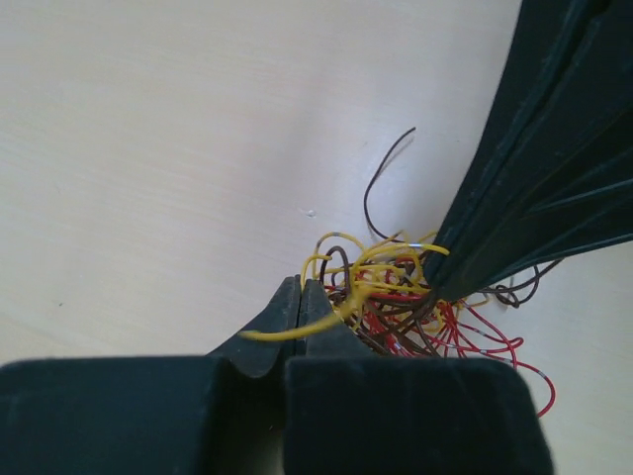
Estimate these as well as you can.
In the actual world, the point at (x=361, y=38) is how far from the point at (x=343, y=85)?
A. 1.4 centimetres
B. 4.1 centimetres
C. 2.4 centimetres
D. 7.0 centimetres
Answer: B.
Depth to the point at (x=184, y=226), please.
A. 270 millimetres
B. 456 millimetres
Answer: A.
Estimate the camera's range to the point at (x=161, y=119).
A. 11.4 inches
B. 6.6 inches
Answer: A.
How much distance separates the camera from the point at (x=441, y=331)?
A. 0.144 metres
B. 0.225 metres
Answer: B.
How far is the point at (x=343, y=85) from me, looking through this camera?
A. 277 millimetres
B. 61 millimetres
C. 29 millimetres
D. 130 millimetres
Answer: A.
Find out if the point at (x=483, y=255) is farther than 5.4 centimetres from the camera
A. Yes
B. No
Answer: A.
